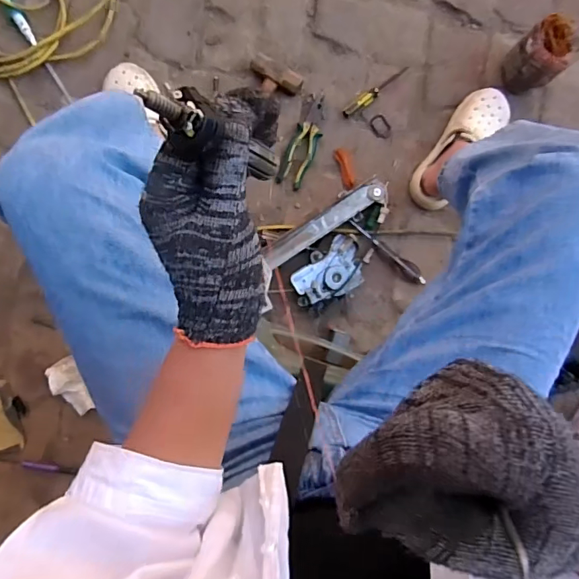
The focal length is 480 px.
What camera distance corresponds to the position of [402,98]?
92.6 centimetres

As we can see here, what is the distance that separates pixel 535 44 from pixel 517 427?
869 millimetres

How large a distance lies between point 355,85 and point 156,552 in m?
0.877

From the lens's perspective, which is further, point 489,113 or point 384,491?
point 489,113

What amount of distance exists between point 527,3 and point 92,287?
984 millimetres

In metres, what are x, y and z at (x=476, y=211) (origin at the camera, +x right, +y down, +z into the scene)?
(0.213, -0.089, 0.542)

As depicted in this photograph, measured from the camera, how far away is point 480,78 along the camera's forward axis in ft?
3.054

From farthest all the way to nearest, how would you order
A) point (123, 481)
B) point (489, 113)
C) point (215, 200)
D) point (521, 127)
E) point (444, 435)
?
point (489, 113)
point (521, 127)
point (123, 481)
point (215, 200)
point (444, 435)

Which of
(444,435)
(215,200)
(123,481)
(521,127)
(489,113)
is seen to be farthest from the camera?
(489,113)

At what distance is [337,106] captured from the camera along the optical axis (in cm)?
93.0

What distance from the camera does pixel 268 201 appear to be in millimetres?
920

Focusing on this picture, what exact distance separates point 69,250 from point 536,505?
16.22 inches

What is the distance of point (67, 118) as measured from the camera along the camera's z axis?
545 mm

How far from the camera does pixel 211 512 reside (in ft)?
1.123

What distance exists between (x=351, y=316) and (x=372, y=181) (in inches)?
10.29

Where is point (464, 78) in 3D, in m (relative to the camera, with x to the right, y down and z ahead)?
(0.341, -0.410, 0.919)

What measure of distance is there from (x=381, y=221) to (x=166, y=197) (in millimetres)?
679

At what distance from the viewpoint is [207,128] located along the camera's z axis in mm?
250

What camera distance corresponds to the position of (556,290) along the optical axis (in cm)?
45.7

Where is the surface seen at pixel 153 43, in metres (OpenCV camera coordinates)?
(-0.257, -0.466, 0.909)

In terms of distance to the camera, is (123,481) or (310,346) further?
(310,346)

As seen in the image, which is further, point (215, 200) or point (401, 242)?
point (401, 242)

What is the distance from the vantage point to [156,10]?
0.907 meters
